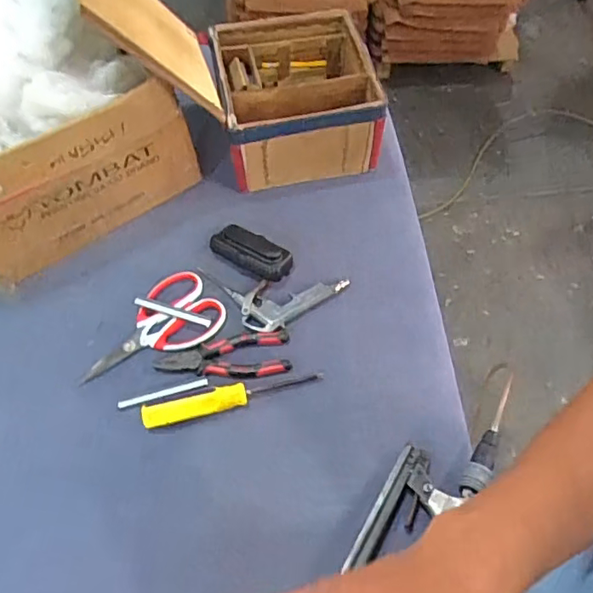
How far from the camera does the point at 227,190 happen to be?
2.600ft

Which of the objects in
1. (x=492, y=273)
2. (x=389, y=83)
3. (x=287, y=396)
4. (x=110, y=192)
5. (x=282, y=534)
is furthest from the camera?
(x=389, y=83)

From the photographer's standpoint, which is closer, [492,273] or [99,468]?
[99,468]

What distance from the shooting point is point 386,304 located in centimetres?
70.6

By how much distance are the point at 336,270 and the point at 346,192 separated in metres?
0.13

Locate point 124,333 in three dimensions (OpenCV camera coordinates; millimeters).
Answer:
(-207, 44, 681)

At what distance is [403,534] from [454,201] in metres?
1.34

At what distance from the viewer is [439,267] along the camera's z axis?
5.251 ft

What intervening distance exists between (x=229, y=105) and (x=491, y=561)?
602 mm

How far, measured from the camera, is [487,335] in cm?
147.0

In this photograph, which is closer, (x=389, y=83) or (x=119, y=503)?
(x=119, y=503)

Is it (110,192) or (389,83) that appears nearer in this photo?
(110,192)

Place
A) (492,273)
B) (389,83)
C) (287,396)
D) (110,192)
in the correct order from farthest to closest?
(389,83), (492,273), (110,192), (287,396)

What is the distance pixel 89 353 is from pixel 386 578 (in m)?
0.50

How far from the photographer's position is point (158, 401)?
62.5cm

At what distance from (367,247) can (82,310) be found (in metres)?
0.37

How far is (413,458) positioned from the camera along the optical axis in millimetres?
584

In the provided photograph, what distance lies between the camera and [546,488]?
1.005 feet

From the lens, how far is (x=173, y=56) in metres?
0.66

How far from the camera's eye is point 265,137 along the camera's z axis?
705 millimetres

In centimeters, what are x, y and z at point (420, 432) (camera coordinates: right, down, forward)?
(13.8, 15.0, 61.5)

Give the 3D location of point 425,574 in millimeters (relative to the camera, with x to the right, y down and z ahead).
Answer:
(62, 132, 268)

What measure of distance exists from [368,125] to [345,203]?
0.368 ft
